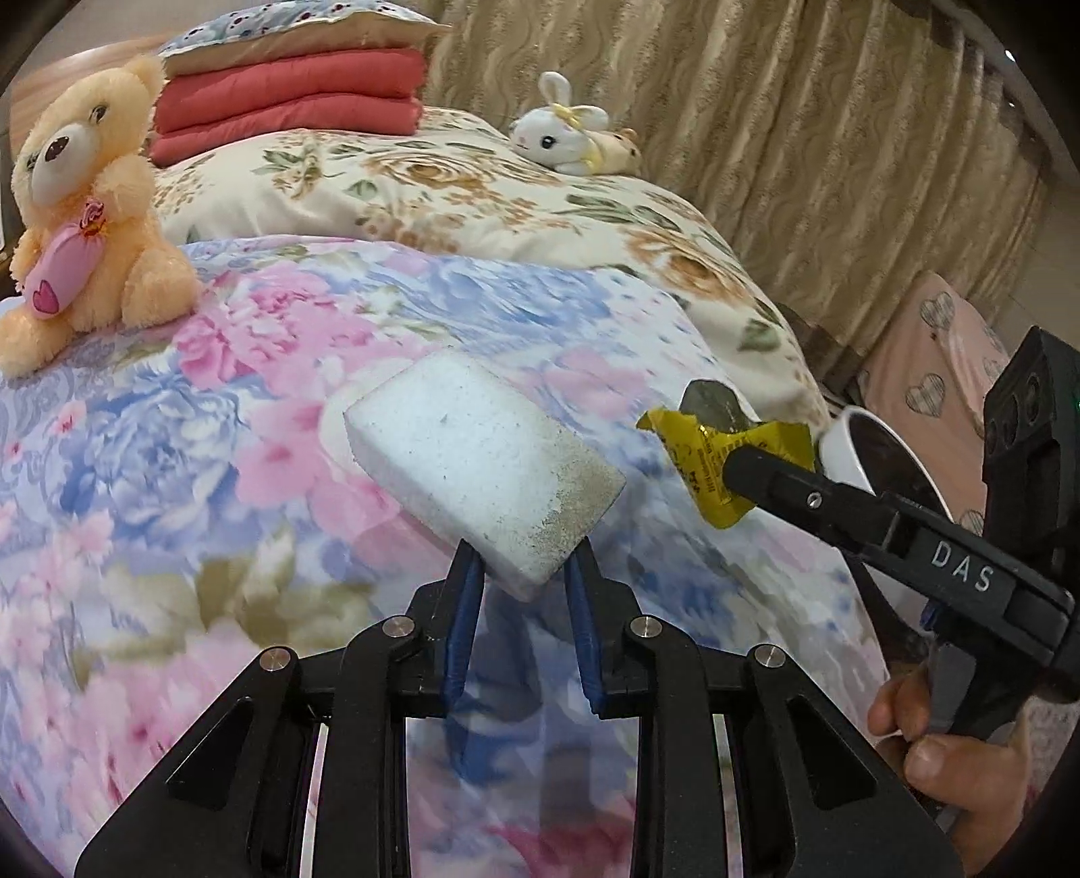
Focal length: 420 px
Seen from the camera, does reaching the white foam block at (466, 452) from its right put the hand between the yellow wrapper and the white foam block at (466, 452)? yes
Someone named the side of the white foam block at (466, 452) that the yellow wrapper is on and got it right. Which side did they name, left or right? right
